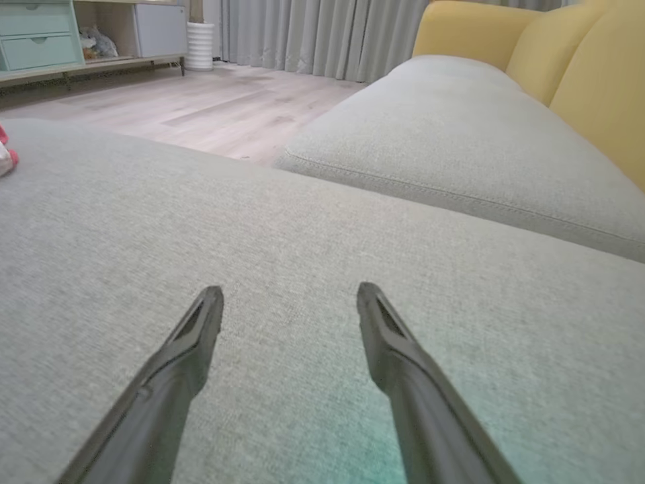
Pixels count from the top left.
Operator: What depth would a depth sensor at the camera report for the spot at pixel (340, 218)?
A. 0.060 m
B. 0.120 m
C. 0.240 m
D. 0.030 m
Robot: C
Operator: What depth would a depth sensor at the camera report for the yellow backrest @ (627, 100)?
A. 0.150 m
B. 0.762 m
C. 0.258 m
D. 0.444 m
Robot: B
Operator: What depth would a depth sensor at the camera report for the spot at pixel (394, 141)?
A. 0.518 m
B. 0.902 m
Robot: A
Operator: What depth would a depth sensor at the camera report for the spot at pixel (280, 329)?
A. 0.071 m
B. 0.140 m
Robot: B
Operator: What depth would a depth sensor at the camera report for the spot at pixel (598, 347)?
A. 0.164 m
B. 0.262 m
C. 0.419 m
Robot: A
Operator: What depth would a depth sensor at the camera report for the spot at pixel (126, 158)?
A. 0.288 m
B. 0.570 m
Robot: A
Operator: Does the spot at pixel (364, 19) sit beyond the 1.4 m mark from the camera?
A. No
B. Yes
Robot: B
